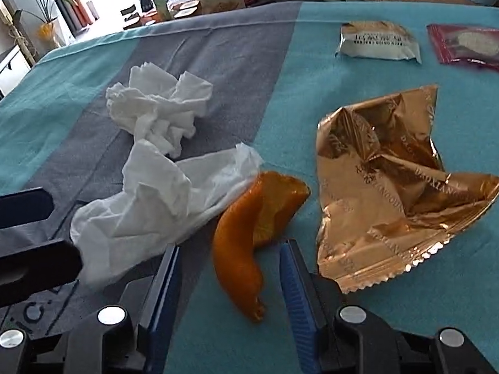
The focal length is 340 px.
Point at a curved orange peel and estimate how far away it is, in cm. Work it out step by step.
Position in the image: (242, 229)
Edge pixels: (229, 298), (277, 172)
Apparent size = sqrt((277 - 229)^2 + (298 - 172)^2) = 135 px
True size ≈ 5.5 cm
Distance = focal length * true size / apparent size = 340 * 5.5 / 135 = 13.9 cm
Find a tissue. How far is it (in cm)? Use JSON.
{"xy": [160, 207], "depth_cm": 15.0}
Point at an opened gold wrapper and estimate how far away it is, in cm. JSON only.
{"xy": [386, 185], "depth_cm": 13.5}
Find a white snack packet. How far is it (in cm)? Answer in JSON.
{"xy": [377, 42], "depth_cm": 21.4}
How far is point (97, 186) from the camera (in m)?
0.201
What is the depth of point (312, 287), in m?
0.088
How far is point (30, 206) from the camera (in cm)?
17.0
